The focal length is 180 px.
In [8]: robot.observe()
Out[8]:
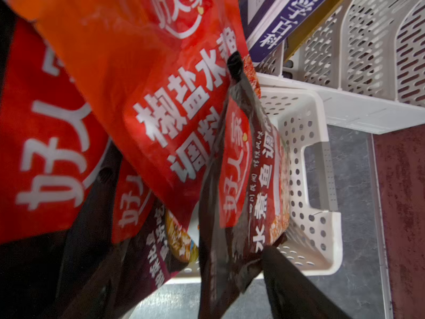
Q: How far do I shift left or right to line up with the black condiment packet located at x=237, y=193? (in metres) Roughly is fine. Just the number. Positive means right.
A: +0.04
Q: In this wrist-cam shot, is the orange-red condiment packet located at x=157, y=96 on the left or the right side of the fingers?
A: left
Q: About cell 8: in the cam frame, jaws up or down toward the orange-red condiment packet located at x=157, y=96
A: up
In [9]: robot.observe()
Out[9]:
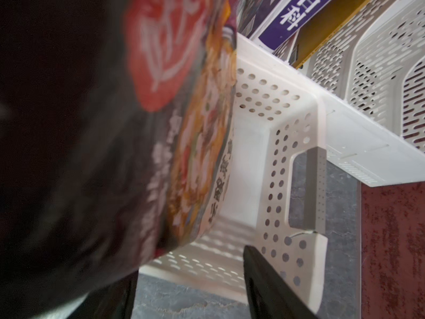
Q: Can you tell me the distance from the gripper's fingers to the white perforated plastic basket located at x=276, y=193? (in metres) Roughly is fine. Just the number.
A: 0.16
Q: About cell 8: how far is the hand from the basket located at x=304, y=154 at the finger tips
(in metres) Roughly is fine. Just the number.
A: 0.24
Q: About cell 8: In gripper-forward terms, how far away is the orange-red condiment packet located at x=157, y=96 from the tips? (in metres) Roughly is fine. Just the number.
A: 0.05
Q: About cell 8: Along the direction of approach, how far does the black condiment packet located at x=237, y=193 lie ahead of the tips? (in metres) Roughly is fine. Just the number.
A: 0.06
